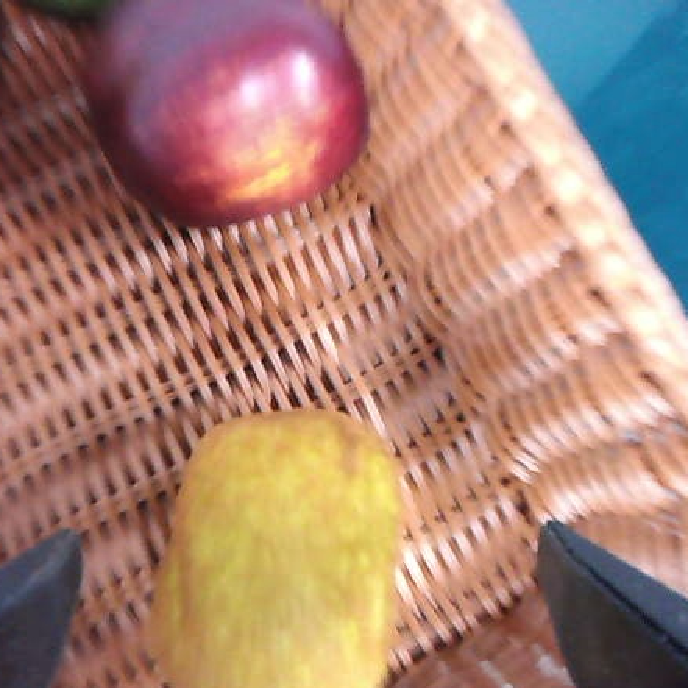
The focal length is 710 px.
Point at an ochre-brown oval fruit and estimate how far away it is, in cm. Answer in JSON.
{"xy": [278, 570], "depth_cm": 13.9}
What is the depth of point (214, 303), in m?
0.201
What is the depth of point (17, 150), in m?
0.202
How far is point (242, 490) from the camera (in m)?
0.140
